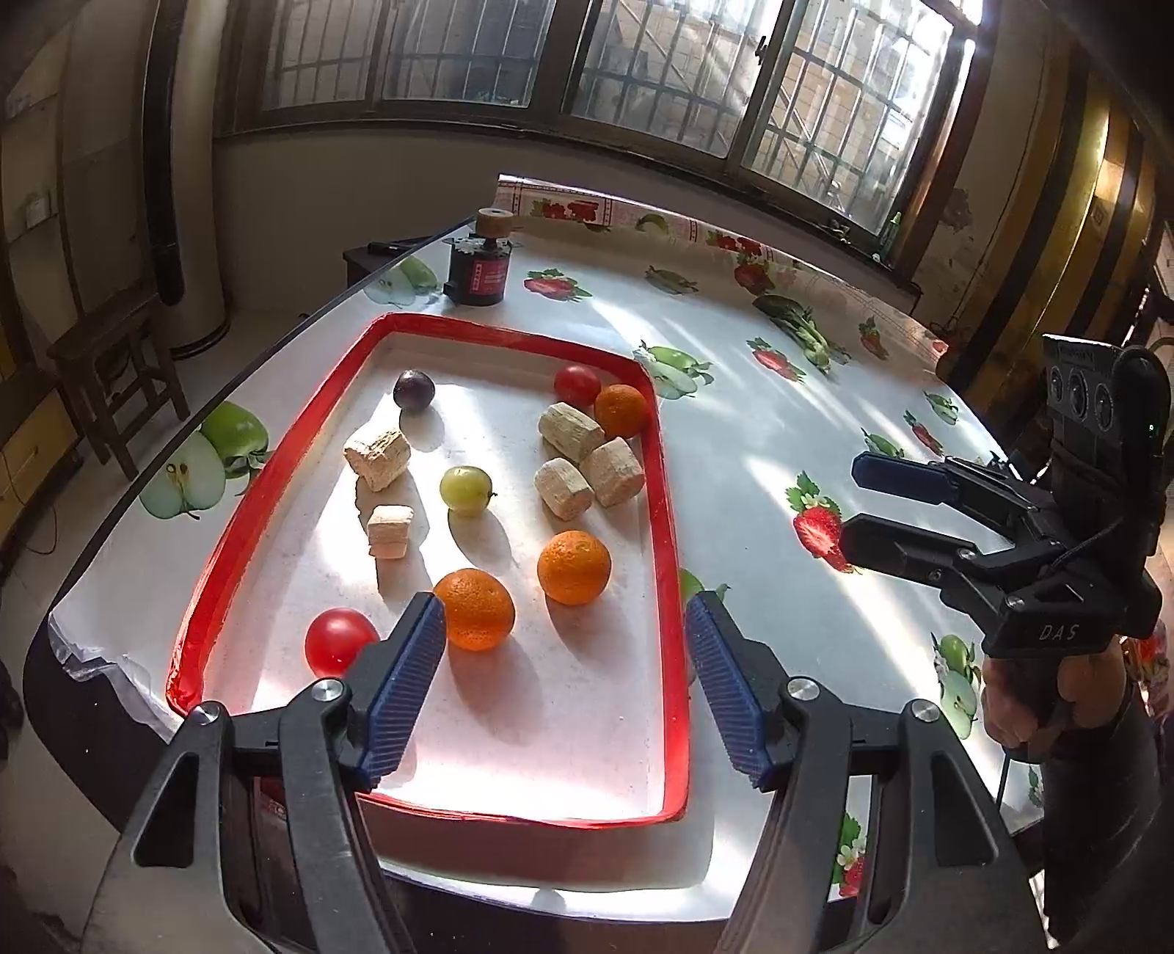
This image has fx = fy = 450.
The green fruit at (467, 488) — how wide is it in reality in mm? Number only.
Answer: 27
